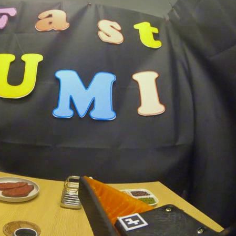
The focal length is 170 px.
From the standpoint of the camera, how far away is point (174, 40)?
1.085 metres

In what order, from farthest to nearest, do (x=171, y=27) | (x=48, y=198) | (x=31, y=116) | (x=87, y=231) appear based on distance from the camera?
(x=171, y=27)
(x=31, y=116)
(x=48, y=198)
(x=87, y=231)

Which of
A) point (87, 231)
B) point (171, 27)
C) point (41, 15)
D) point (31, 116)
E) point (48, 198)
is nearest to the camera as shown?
point (87, 231)

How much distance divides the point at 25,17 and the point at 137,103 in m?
0.959

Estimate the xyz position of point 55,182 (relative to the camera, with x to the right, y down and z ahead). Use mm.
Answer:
(-229, 302, 621)

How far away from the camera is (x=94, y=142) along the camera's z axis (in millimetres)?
821

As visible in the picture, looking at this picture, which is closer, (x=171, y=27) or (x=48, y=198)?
(x=48, y=198)

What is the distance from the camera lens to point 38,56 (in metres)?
0.815

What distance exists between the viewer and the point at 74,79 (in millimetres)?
841

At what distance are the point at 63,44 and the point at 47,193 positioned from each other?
0.870 m

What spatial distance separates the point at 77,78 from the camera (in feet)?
2.776

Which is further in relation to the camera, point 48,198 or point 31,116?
point 31,116

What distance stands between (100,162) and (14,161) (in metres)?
0.433

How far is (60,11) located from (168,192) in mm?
1320

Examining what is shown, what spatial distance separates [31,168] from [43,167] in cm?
6.1

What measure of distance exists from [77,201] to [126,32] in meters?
1.081

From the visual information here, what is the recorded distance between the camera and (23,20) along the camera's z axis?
0.840 m

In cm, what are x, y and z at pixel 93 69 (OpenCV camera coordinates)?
(-11.9, -29.3, 88.3)

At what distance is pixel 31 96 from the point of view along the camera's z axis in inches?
30.56

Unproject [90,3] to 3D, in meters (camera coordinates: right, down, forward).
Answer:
(-0.093, -0.955, 1.014)

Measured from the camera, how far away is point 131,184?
2.344 ft

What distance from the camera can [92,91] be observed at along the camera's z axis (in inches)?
33.66

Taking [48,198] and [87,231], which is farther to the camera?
[48,198]
